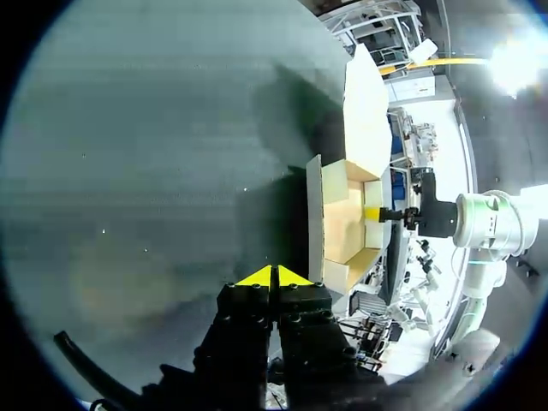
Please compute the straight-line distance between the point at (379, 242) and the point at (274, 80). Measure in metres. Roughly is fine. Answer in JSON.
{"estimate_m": 0.33}
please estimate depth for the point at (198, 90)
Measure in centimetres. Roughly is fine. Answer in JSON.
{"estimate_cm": 10}
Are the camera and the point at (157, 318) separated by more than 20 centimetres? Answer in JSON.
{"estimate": false}
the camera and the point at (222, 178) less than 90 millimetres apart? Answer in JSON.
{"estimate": false}
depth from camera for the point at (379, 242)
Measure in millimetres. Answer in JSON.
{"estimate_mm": 309}
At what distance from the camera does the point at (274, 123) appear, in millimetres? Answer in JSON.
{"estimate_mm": 158}
